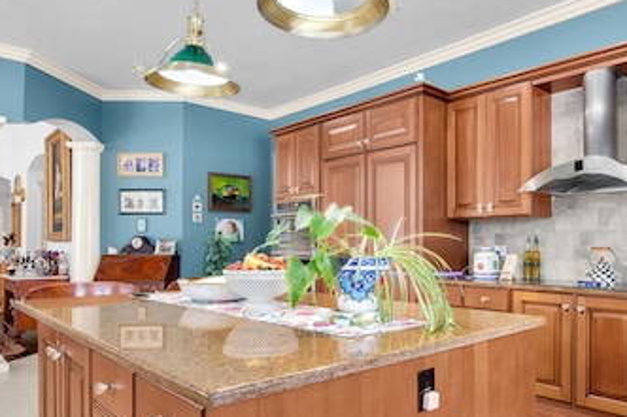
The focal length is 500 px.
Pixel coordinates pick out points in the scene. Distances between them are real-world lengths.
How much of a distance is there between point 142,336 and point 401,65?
4011 mm

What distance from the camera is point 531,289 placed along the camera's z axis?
2924 millimetres

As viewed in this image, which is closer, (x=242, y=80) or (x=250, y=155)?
(x=242, y=80)

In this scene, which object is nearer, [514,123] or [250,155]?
[514,123]

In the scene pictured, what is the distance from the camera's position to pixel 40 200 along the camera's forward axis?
414 inches

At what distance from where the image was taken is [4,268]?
845 cm

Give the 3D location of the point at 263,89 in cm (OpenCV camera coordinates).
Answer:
(-49, -133, 596)

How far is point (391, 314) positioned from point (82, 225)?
215 inches

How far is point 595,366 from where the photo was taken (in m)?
2.58

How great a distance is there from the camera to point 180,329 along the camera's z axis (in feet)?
5.15

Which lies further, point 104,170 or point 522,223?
point 104,170

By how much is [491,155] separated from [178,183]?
3.86 meters

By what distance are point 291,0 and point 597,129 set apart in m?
2.14

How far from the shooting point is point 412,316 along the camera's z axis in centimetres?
168

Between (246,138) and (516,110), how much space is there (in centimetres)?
398

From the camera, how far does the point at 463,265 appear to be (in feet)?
13.1

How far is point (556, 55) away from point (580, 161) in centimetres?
104

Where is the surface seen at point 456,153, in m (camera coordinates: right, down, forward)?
(1.16, -0.43, 3.88)

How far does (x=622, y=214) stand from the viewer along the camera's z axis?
3.01 m

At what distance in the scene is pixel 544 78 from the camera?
326 cm

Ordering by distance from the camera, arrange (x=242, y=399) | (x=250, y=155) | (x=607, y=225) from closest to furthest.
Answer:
1. (x=242, y=399)
2. (x=607, y=225)
3. (x=250, y=155)

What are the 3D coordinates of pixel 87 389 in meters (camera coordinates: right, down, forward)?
(-0.65, 0.55, 1.62)

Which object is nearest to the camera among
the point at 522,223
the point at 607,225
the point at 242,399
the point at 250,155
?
the point at 242,399
